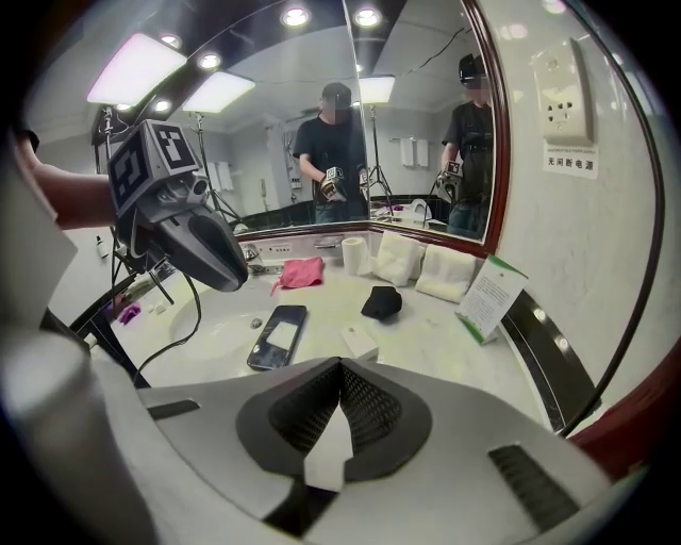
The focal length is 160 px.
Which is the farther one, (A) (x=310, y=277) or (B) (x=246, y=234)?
(B) (x=246, y=234)

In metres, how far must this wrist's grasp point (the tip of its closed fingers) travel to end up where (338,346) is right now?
0.194

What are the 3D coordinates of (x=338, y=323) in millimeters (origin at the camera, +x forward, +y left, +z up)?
(335, 7, -100)

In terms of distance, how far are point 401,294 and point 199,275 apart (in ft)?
1.304

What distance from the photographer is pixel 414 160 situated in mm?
1769

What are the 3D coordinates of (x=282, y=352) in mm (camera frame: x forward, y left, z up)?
(268, 109, -141)

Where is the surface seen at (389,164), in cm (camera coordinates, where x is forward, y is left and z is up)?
(183.0, -63.2, 148.0)

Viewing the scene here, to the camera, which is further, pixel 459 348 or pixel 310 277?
pixel 310 277

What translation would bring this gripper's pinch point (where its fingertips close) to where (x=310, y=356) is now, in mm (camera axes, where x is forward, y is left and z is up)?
(165, 51, -92)

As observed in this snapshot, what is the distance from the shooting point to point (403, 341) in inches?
10.83

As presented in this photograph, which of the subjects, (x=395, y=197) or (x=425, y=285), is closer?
(x=425, y=285)

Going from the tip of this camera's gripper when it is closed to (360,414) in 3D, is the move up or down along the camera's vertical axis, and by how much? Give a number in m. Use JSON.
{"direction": "down", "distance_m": 0.029}

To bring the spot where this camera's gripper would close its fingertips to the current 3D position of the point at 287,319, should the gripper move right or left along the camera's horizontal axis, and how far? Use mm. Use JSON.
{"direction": "left", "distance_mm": 113}

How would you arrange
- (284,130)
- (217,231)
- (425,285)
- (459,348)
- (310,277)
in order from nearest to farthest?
(217,231), (459,348), (425,285), (310,277), (284,130)

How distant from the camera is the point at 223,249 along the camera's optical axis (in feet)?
0.590

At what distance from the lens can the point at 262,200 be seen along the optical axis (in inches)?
74.97

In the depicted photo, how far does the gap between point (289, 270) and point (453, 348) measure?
49.3cm

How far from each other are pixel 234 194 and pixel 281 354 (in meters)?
2.329

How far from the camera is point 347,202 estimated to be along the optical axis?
0.520 metres

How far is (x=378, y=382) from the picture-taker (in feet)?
0.229

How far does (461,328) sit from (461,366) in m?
0.089

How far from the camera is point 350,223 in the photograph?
1.786ft

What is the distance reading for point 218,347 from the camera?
0.294 m

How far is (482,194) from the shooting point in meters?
0.261

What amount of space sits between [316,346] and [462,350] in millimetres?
270

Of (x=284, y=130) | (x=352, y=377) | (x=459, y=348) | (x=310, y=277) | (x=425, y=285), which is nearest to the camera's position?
(x=352, y=377)

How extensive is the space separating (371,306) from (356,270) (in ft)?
0.531
